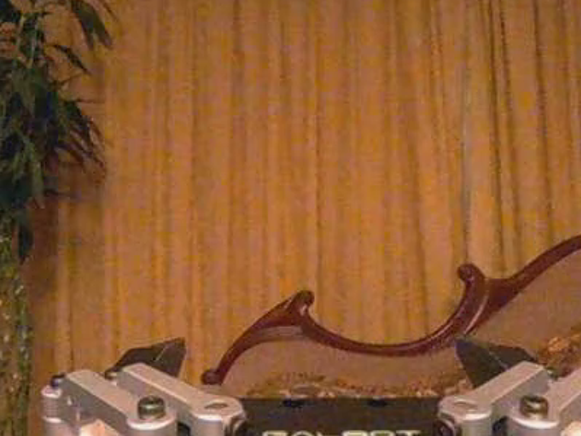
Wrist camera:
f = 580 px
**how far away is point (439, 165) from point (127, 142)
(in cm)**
132.9 centimetres.

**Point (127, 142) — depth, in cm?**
245.4 centimetres.

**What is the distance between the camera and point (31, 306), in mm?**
2384 millimetres.

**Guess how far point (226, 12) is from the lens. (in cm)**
247.4 centimetres.

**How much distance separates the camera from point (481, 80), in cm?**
245.3 centimetres.

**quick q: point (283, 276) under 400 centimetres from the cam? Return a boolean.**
True

